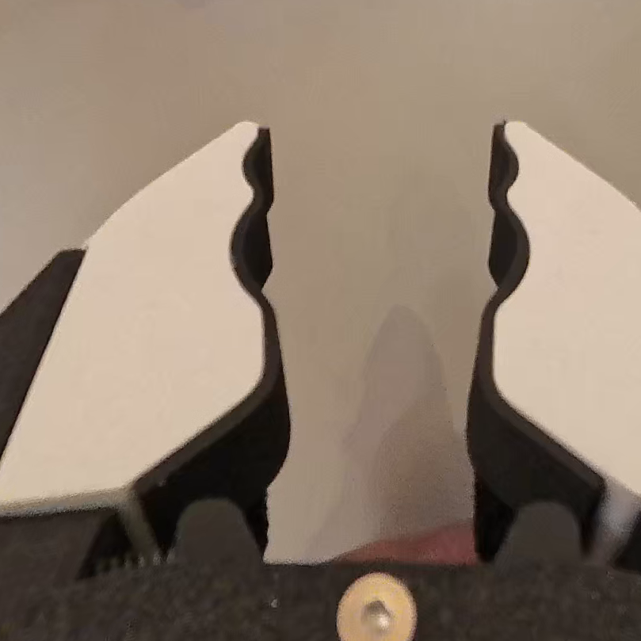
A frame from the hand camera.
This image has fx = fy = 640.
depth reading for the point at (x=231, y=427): 7.3 cm
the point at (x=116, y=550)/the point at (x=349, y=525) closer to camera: the point at (x=116, y=550)
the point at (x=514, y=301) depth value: 8.3 cm
